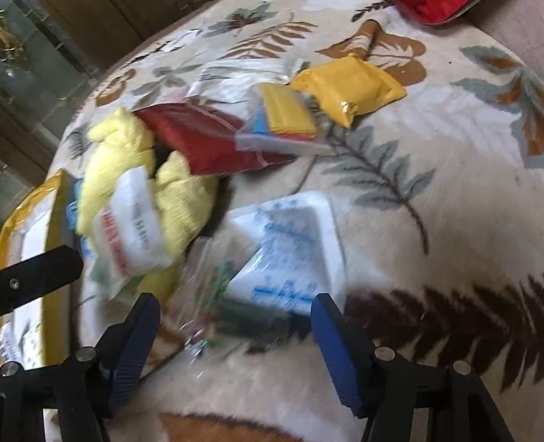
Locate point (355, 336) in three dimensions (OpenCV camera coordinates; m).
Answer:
(0.029, 0.039, 0.089)

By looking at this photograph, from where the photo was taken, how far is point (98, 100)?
0.486m

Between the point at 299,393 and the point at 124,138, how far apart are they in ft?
0.725

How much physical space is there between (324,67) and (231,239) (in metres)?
0.154

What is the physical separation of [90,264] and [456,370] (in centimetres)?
29.4

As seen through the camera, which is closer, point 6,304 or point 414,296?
point 6,304

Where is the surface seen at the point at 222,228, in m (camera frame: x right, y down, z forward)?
(-0.035, 0.005, 0.201)

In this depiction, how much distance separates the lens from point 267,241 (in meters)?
0.148

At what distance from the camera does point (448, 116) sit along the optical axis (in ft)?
0.595

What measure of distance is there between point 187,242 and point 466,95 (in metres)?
0.252

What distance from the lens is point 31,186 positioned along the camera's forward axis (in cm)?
116.2

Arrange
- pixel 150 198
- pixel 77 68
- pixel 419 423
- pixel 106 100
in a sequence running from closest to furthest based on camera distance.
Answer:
pixel 419 423, pixel 150 198, pixel 106 100, pixel 77 68

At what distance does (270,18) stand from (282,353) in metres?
0.459

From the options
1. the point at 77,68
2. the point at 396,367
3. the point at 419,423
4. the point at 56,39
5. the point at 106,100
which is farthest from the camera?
the point at 77,68

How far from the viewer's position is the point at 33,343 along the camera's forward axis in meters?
0.183

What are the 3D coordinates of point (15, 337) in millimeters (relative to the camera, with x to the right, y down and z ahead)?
(-286, 136, 205)

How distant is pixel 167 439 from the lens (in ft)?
0.454

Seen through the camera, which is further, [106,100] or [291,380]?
[106,100]

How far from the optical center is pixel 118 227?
0.166m

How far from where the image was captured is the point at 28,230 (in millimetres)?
332

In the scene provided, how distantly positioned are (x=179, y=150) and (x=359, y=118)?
14.2cm

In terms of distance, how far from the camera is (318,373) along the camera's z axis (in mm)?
136

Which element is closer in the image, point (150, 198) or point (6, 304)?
point (6, 304)
